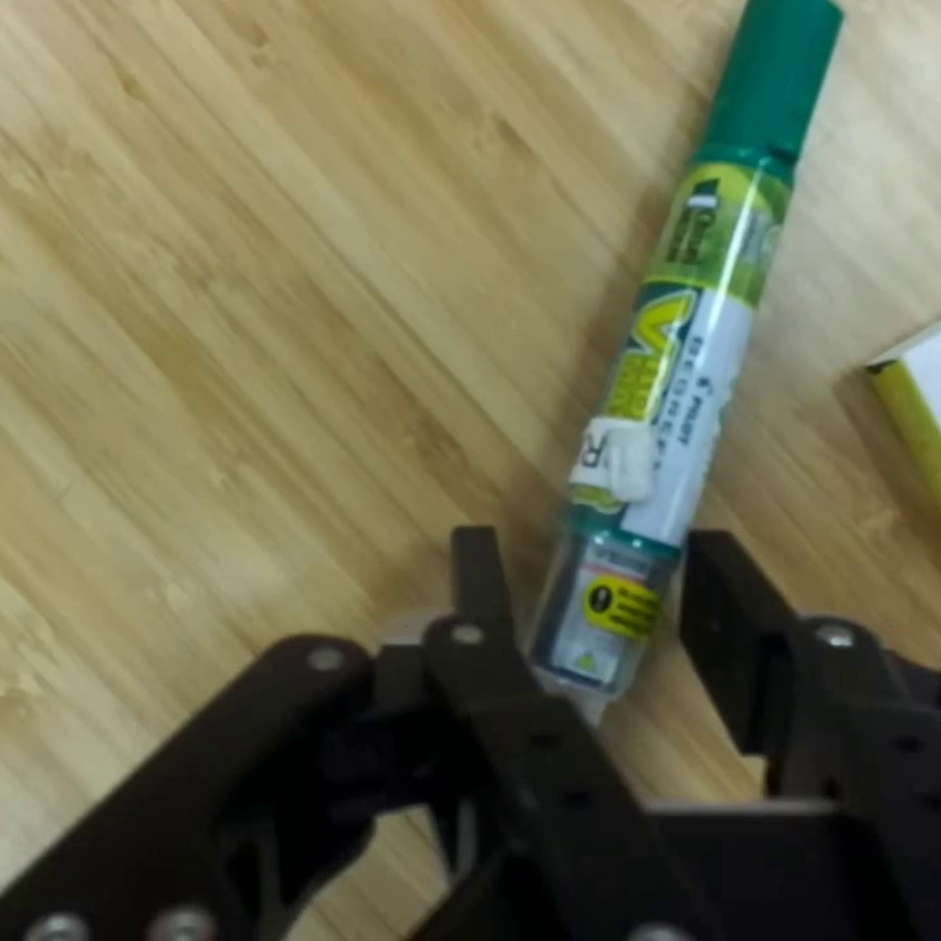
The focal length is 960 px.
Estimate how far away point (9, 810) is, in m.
0.175
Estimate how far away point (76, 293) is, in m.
0.174
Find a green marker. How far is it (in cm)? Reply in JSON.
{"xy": [684, 339], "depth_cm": 15.9}
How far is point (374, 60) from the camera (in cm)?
17.7
